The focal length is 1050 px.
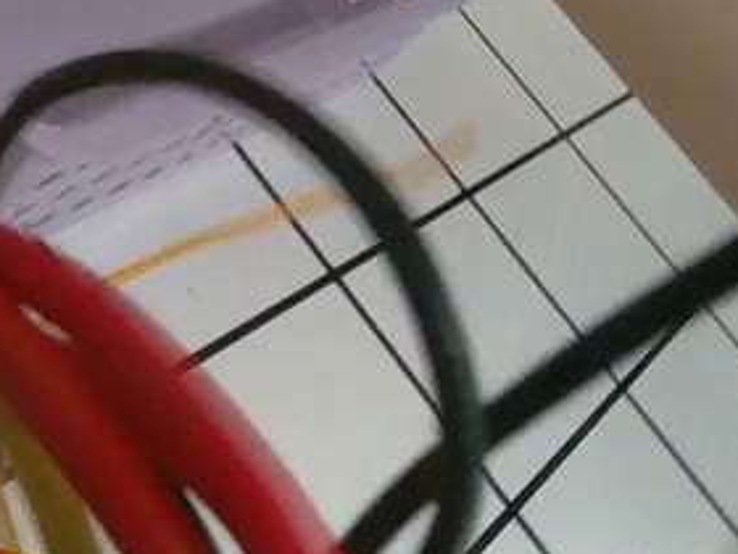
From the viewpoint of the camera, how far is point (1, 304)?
58mm

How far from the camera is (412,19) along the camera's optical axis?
34.3 centimetres

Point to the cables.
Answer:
[135,378]

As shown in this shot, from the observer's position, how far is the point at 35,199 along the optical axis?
25.5 centimetres

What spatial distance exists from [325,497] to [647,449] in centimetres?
16.6

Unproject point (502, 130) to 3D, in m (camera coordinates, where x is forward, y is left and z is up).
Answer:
(0.497, -0.059, 0.068)

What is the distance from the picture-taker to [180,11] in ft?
1.30

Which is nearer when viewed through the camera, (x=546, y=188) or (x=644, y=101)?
(x=546, y=188)

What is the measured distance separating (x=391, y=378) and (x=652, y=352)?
0.16 metres

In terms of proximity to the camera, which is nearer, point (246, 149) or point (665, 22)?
point (246, 149)

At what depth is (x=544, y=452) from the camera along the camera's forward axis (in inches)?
15.61

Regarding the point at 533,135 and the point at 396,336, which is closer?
the point at 396,336

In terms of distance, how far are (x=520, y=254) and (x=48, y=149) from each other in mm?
269

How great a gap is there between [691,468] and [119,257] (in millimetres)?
255

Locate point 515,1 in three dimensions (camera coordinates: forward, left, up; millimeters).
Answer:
(577, -76, 148)

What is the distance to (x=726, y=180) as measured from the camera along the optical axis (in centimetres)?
66.0

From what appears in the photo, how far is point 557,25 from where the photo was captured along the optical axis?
594 mm

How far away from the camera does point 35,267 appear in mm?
59
